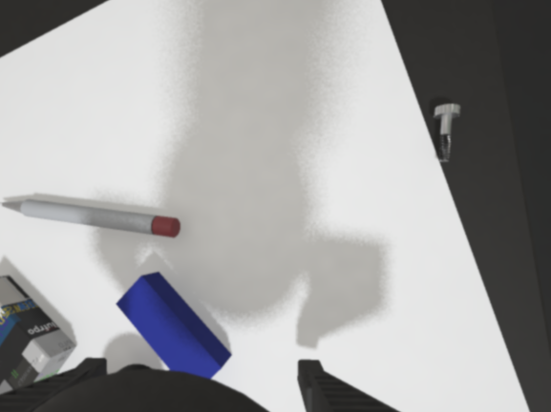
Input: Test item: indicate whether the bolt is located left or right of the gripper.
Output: right
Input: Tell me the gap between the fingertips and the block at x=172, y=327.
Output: about 26 mm
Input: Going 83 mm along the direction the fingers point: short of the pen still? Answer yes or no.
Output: no
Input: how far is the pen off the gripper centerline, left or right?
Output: 62 mm left
